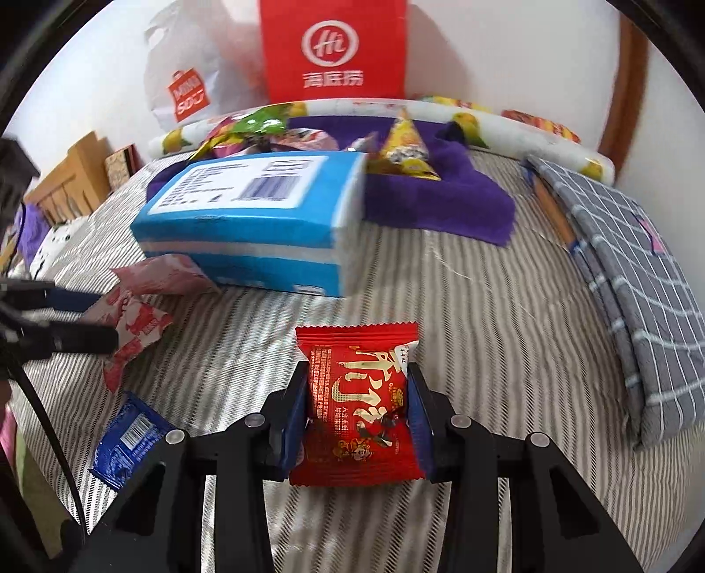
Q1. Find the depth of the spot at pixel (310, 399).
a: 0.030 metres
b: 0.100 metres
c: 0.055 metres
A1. b

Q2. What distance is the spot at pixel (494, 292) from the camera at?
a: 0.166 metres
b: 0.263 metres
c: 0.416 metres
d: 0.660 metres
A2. a

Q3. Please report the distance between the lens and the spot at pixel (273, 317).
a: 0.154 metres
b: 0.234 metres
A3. a

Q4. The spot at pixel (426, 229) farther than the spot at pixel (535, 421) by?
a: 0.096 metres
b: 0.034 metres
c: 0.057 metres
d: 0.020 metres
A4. a

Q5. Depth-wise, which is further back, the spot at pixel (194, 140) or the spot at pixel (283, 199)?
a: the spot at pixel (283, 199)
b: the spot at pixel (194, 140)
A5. b

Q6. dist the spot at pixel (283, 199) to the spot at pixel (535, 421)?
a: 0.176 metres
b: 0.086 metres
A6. a

